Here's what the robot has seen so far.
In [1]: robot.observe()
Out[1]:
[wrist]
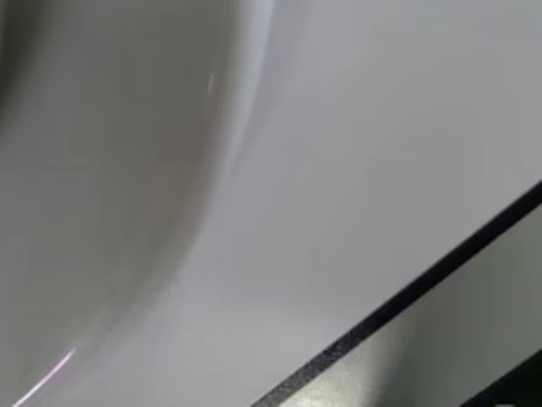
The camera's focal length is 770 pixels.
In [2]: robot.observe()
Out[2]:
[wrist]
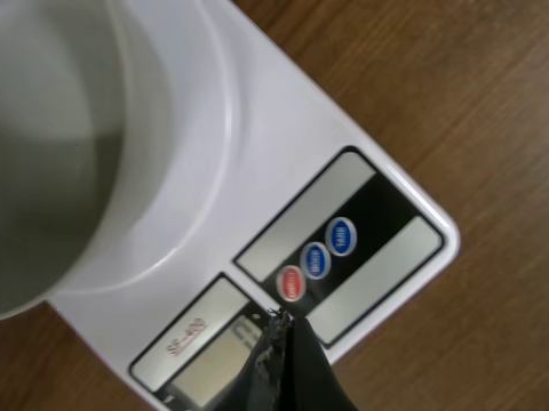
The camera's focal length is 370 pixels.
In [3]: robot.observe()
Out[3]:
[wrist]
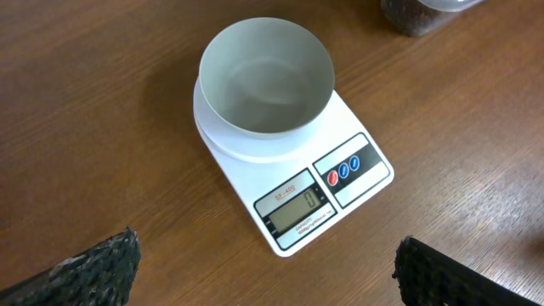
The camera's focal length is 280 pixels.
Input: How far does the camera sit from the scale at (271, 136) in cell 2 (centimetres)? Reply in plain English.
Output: The scale at (271, 136) in cell 2 sits about 14.4 cm away.
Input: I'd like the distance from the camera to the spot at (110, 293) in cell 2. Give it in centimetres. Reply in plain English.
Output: 16.7 cm.
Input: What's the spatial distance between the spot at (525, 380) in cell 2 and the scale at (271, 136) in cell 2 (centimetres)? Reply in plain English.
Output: Approximately 15.0 cm.
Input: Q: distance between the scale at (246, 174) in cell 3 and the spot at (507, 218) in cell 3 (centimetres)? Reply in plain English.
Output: Just about 29.0 cm.
